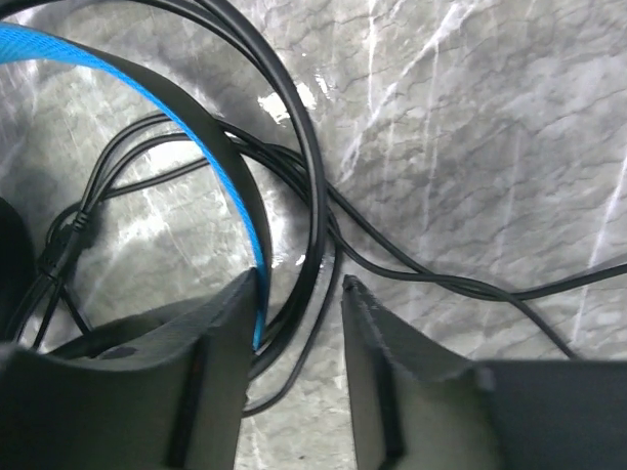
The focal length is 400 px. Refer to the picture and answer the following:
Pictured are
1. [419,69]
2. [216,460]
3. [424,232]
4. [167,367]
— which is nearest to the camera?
[167,367]

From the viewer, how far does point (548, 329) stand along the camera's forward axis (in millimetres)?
183

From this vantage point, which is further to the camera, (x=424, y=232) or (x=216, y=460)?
(x=424, y=232)

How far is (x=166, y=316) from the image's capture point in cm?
21.5

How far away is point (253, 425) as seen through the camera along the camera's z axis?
23.0cm

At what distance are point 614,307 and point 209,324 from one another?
0.590ft

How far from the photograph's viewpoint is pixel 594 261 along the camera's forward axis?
0.17 m

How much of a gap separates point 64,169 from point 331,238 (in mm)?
137

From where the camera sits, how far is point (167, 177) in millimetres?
189

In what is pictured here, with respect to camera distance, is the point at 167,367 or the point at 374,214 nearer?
the point at 167,367

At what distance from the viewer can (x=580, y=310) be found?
0.18 metres

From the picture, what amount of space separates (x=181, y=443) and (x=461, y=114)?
15.1cm

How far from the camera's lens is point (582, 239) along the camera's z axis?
17.0cm

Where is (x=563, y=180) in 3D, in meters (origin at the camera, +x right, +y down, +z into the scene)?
(0.104, -0.023, 0.164)

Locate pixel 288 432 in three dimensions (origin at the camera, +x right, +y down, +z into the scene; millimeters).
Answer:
(-14, 113, 227)

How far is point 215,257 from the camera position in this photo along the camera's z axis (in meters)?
0.20

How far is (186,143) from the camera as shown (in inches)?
7.24

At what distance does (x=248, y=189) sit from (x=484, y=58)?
10.5 cm

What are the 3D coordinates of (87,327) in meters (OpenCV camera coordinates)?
(-0.127, 0.052, 0.225)

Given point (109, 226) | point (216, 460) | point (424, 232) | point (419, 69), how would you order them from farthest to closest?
1. point (109, 226)
2. point (424, 232)
3. point (419, 69)
4. point (216, 460)

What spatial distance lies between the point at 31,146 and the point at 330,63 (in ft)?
0.50

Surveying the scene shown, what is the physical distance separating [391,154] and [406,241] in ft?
0.13

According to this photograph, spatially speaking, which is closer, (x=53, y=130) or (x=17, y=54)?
(x=17, y=54)
